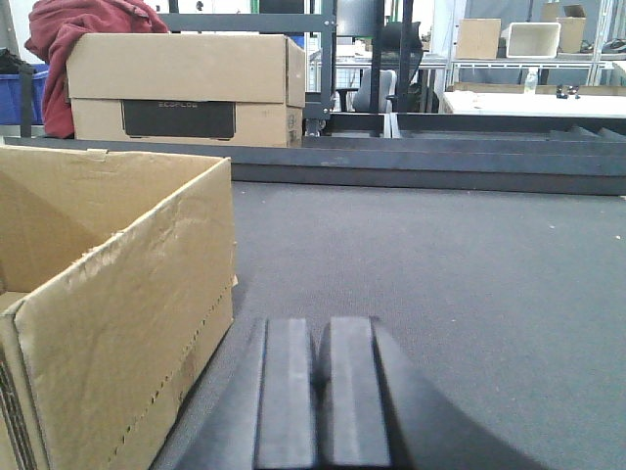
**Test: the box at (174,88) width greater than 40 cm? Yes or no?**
No

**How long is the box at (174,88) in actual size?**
About 48.3 cm

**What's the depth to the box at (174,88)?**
About 94.7 cm

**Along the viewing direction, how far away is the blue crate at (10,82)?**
About 137.7 cm

